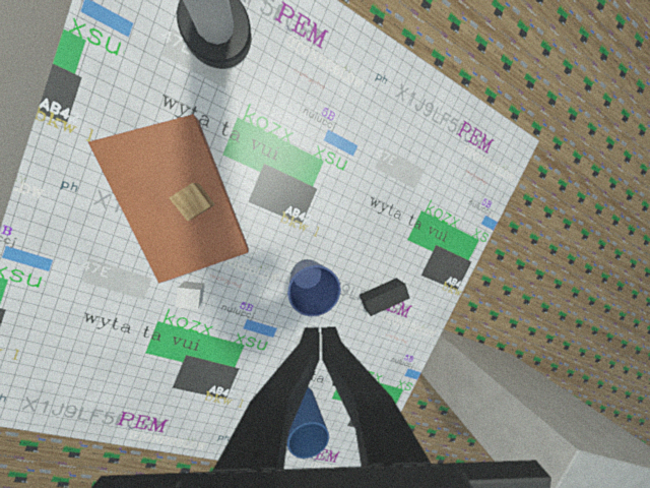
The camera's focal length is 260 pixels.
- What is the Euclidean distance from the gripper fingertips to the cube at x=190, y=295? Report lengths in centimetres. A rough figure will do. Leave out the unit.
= 29
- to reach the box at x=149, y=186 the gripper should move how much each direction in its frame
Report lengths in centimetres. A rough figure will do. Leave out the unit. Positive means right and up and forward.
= (-22, 11, 20)
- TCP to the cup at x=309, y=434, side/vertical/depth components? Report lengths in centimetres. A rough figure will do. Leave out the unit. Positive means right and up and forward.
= (-2, -29, 24)
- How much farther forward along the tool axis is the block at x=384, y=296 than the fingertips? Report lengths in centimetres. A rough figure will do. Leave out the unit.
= 26
